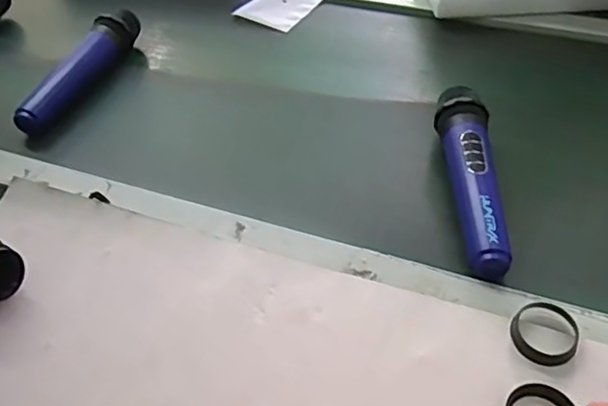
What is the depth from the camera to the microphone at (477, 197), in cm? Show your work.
Edge pixels: (456, 86), (490, 282)
Physical size across the view: about 16.9 cm
Size in the image = sqrt((490 - 456)^2 + (282 - 86)^2) = 199 px
Focal length: about 580 px
Depth = focal length * physical size / size in the image = 580 * 16.9 / 199 = 49.3 cm
